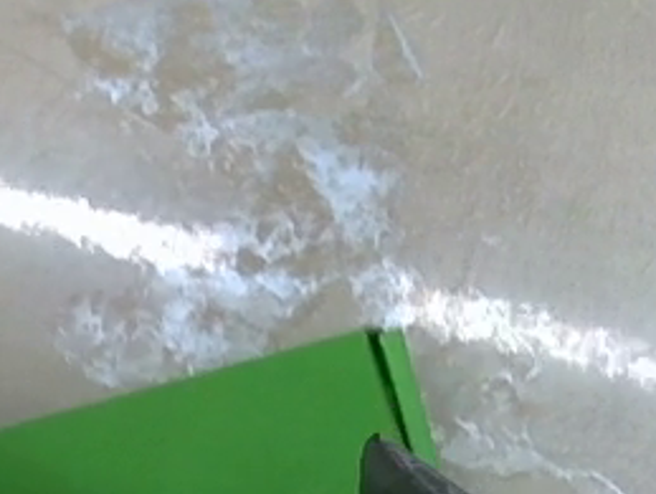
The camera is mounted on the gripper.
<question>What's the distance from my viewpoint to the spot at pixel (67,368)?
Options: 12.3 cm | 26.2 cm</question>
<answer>26.2 cm</answer>
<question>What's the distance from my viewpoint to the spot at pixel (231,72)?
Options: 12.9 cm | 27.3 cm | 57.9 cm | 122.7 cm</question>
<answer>27.3 cm</answer>
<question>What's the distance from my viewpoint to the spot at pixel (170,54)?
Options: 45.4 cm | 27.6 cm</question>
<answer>27.6 cm</answer>
